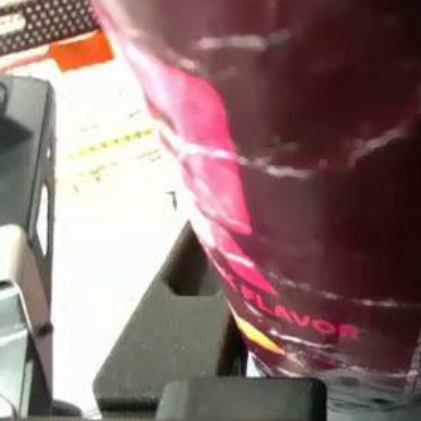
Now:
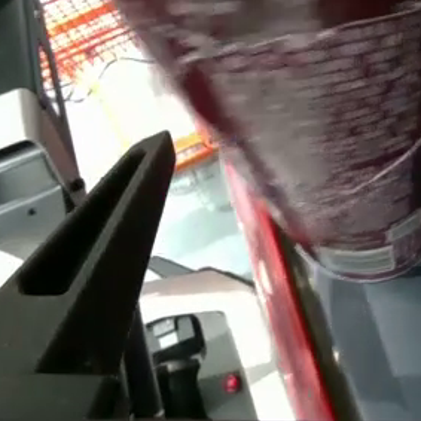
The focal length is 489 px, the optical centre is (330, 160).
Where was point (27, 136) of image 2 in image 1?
[7, 275]
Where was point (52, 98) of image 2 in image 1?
[42, 235]
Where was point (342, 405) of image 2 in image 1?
out of view
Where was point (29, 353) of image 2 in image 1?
on the gripper
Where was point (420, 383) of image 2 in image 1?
out of view
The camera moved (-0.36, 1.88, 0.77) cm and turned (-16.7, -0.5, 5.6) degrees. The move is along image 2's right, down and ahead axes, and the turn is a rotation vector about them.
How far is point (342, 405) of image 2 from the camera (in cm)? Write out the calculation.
Match in image 1: out of view, so can't triangulate
Depth by eye: about 18.8 cm
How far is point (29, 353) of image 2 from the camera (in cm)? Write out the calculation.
Match in image 1: it moves with the camera, so can't triangulate
Depth by eye: about 6.6 cm
